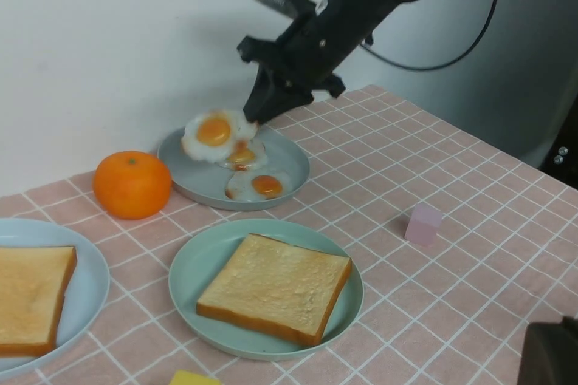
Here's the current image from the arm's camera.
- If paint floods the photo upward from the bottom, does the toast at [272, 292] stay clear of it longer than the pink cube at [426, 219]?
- No.
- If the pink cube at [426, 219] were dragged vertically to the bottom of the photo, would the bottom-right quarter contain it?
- Yes.
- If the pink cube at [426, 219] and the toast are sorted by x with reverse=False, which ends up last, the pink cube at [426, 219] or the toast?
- The pink cube.
